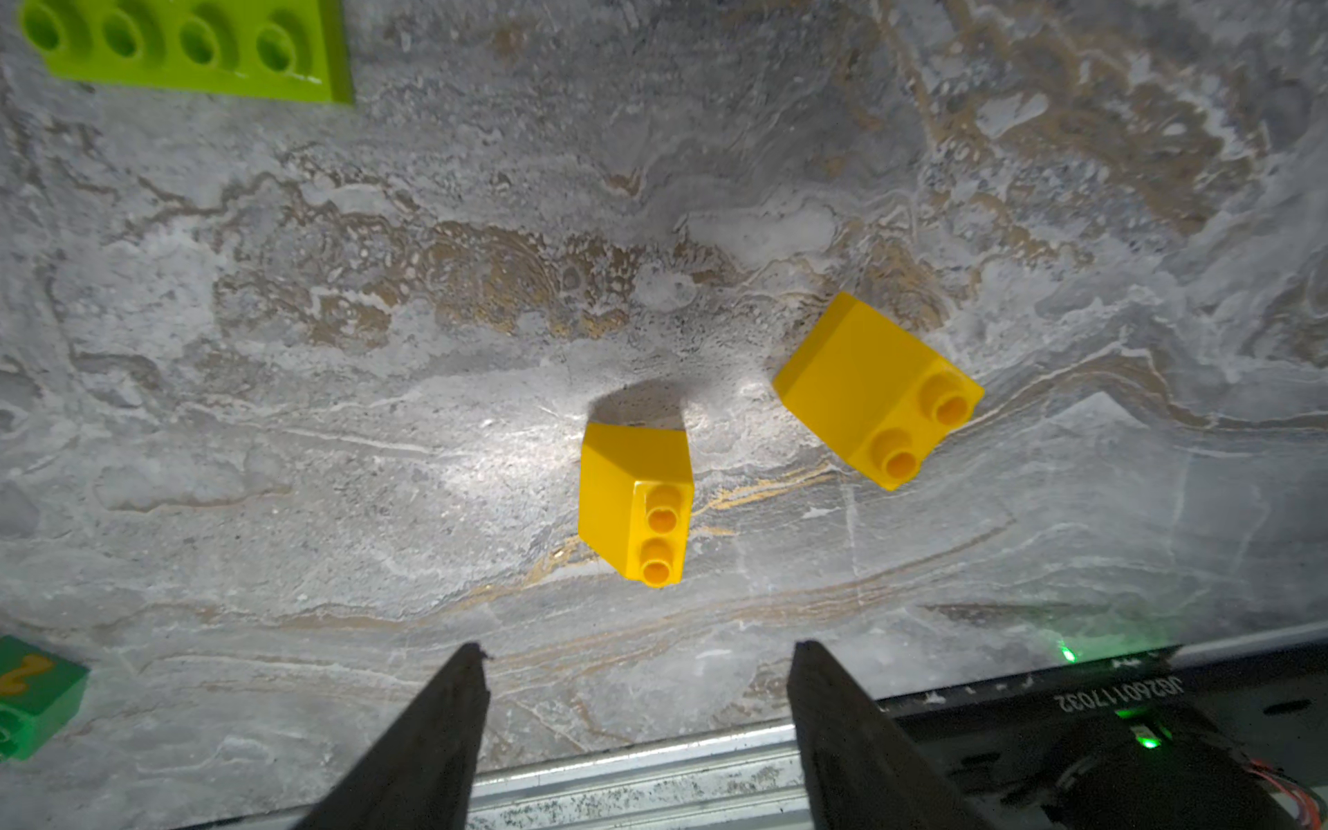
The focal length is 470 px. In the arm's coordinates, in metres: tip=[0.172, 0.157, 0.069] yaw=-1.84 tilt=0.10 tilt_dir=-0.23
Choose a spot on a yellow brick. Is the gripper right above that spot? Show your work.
Yellow brick: pixel (631, 495)
Going straight down, the gripper lands at: (647, 555)
Offset right in the picture ≈ -0.004 m
Offset up in the picture ≈ 0.017 m
Picture right, in the arm's axes = (cos(yaw), sin(yaw)) = (cos(-1.84), sin(-1.84)) = (-0.266, -0.964)
Picture up, in the arm's axes = (-sin(yaw), cos(yaw)) = (0.964, -0.266)
Move = offset right * picture right + offset up * picture up = -0.004 * (-0.266, -0.964) + 0.017 * (0.964, -0.266) = (0.017, -0.001) m
Target = tip + move = (0.172, 0.157) + (0.017, -0.001) = (0.189, 0.156) m
Length of the move = sqrt(0.017^2 + (-0.001)^2) = 0.017 m
Lined up (within 0.02 m)? 0.017 < 0.02, so yes
